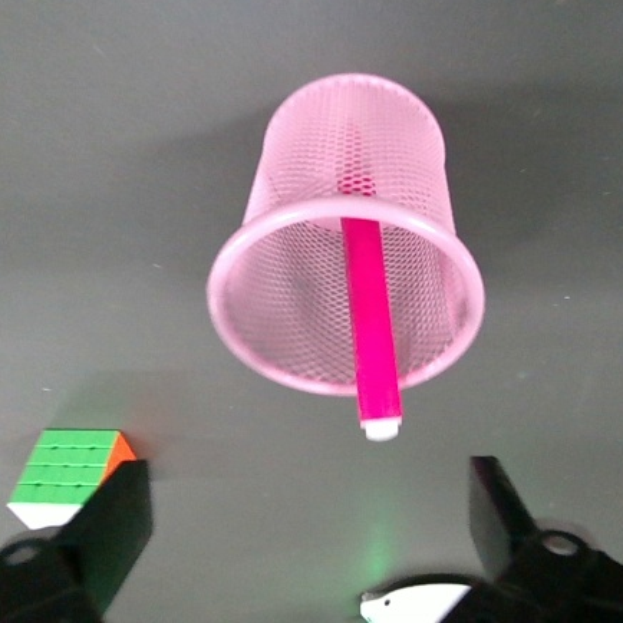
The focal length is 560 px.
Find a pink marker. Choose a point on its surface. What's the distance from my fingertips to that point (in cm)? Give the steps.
Where the fingertips would meet: pixel (312, 495), depth ~ 16.4 cm
Pink marker: pixel (372, 338), depth ~ 19.6 cm
Ahead = object depth - fingertip depth = 19.6 - 16.4 = 3.2 cm
Right of the fingertips ~ 1.9 cm
Down from the fingertips ~ -4.3 cm
Total distance = sqrt(ahead**2 + right**2 + down**2) = sqrt(3.2**2 + 1.9**2 + (-4.3)**2) = 5.7 cm
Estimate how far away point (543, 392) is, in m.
0.37
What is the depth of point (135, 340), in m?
0.35
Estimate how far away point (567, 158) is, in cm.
24.9
